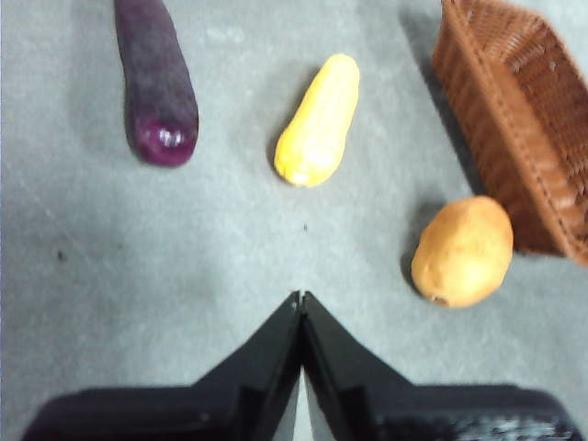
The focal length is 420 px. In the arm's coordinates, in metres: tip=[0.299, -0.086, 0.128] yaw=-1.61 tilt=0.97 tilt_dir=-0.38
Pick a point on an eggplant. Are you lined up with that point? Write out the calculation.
Eggplant: at (157, 87)
Where the gripper would land if lowered straight down: (207, 371)
Offset right in the picture ≈ -0.056 m
Offset up in the picture ≈ 0.142 m
Picture right, in the arm's axes = (cos(yaw), sin(yaw)) = (cos(-1.61), sin(-1.61)) = (-0.039, -0.999)
Picture up, in the arm's axes = (-sin(yaw), cos(yaw)) = (0.999, -0.039)
Move = offset right × picture right + offset up × picture up = -0.056 × (-0.039, -0.999) + 0.142 × (0.999, -0.039) = (0.144, 0.050) m
New position = tip + move = (0.299, -0.086) + (0.144, 0.050) = (0.443, -0.036) m
Length of the move = √(0.144² + 0.050²) = 0.152 m
Lined up (within 0.02 m)? 0.152 ≥ 0.02, so no
